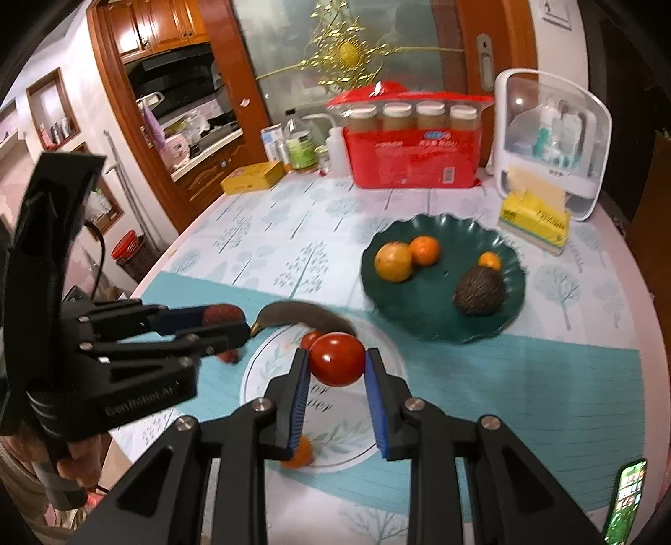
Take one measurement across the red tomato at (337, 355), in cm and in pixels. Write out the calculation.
Physical size ≈ 2.6 cm
Edge pixels: (337, 332), (337, 387)
Size in pixels = 387 − 332 = 55 px
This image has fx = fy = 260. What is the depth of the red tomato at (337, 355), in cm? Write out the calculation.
Distance from the camera = focal length × physical size ÷ size in pixels = 260 × 2.6 ÷ 55 = 12.3 cm
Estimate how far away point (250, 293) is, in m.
0.41
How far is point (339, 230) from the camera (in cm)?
46.8
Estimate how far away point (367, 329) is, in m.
0.32
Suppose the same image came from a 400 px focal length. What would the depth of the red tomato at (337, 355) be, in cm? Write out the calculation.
Distance from the camera = focal length × physical size ÷ size in pixels = 400 × 2.6 ÷ 55 = 18.9 cm
